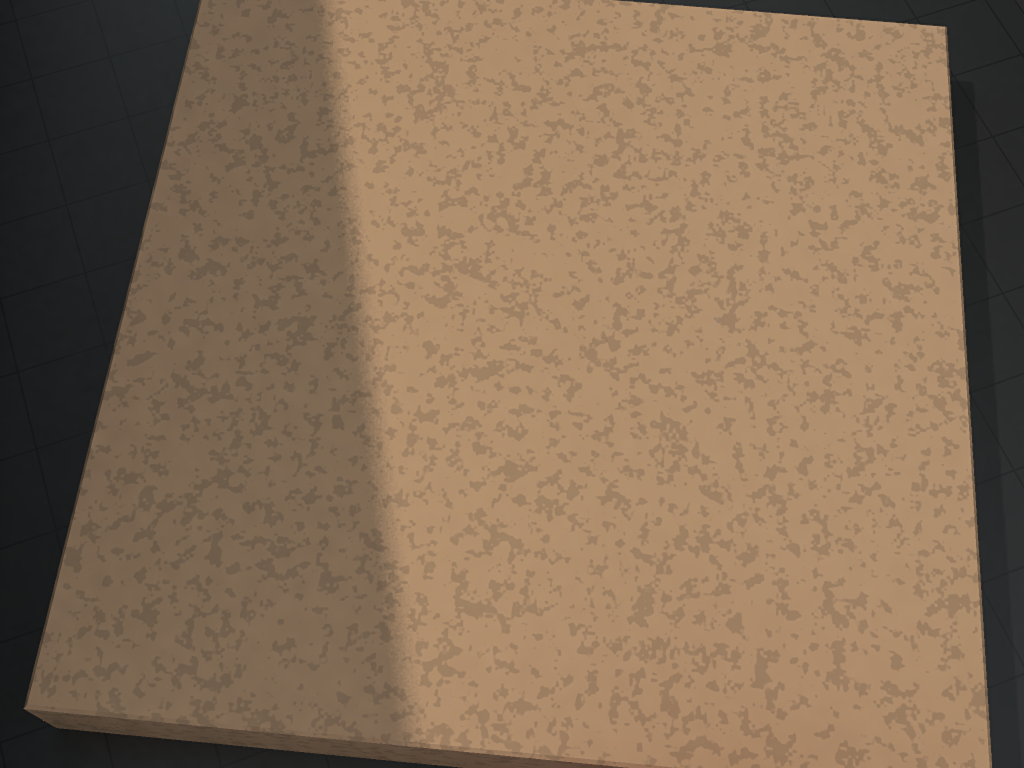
The camera is separated from the spot at column 253, row 416 by 28.9 cm.
The distance between the camera and the spot at column 201, row 416 comes out to 28.9 cm.
Along the camera's viewing axis, the spot at column 355, row 166 is 31.7 cm out.
The spot at column 340, row 251 and the spot at column 853, row 219 sit about 12.3 cm from each other.
Between the spot at column 253, row 416 and the spot at column 518, row 385, the distance is 6.0 cm.
The real-world distance between the spot at column 201, row 416 and the spot at column 355, row 166 is approximately 7.4 cm.
